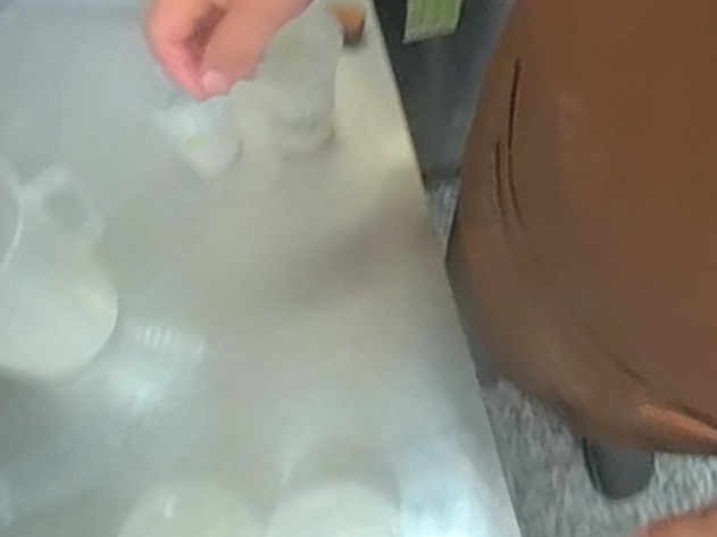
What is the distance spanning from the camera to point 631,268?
318mm

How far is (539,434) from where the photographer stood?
136.0 cm

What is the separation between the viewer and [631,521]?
4.312ft

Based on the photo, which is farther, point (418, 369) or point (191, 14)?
point (418, 369)

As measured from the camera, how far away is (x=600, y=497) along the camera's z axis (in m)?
1.32

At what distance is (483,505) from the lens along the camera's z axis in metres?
0.58

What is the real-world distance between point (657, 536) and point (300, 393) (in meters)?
0.30

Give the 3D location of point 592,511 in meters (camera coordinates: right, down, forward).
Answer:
(0.438, 0.453, 1.314)

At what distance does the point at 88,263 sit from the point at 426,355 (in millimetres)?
305

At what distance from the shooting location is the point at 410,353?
633 mm

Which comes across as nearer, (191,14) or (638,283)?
(638,283)

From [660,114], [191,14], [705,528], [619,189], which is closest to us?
[660,114]

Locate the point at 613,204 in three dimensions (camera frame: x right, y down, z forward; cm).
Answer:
(10.9, -2.7, 29.9)

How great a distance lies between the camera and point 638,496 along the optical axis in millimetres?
1318

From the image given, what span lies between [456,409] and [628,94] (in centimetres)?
39.7

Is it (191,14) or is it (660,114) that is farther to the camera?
(191,14)

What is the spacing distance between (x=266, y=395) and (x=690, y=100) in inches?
18.36

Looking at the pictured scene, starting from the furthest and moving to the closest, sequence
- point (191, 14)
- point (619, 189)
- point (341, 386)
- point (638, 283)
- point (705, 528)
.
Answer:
point (341, 386) > point (705, 528) > point (191, 14) > point (638, 283) > point (619, 189)

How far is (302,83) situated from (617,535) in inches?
42.90

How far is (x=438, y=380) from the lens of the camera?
0.62 meters

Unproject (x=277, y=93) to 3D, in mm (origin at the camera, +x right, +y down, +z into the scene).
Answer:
(-66, -145, 592)

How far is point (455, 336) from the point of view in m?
0.64

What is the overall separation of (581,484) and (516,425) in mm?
159
